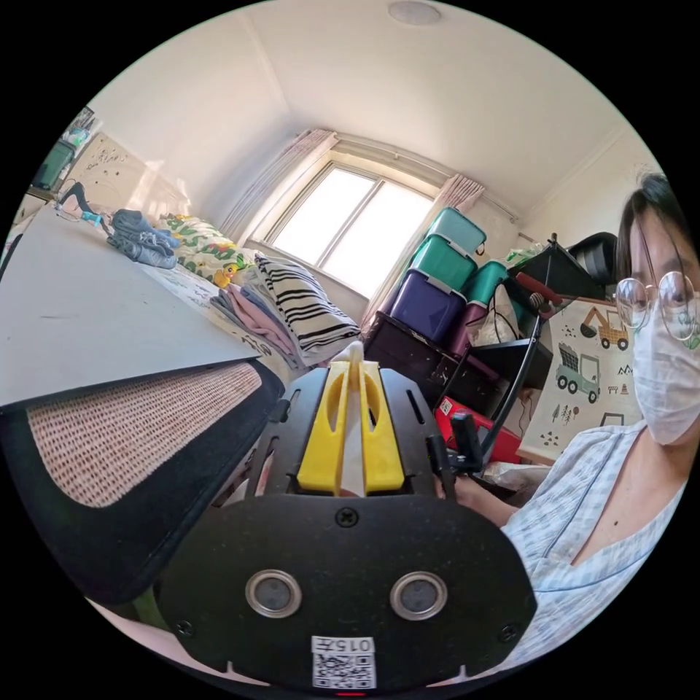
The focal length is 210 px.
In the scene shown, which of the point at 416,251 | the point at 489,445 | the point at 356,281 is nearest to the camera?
the point at 489,445

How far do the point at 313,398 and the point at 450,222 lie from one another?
1.795m

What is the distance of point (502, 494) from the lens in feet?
1.955

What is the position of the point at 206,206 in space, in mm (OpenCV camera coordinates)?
(-1788, -1847, 1727)

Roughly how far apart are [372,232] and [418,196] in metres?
0.860

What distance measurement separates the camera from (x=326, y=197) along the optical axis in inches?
82.71

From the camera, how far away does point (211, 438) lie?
0.195 metres

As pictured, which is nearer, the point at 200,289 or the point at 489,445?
the point at 489,445

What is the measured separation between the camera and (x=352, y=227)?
2.064 metres

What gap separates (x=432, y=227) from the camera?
1.455 meters

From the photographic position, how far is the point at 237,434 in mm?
244

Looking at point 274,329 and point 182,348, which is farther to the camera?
point 274,329

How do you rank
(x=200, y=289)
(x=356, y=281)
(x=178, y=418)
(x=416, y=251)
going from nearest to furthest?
(x=178, y=418) < (x=200, y=289) < (x=416, y=251) < (x=356, y=281)

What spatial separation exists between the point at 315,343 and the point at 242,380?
363mm

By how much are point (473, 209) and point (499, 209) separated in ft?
1.526

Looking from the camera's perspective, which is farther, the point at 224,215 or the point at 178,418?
the point at 224,215

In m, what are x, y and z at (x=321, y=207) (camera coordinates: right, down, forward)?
(-0.373, -1.824, 2.105)

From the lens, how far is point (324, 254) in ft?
6.793

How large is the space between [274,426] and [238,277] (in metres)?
1.590

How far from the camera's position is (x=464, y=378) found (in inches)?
42.89

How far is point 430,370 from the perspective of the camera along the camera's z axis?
1166 millimetres

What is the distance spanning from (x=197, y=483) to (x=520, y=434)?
1.437 meters

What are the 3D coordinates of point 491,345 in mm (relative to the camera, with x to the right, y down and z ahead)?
(677, -52, 855)
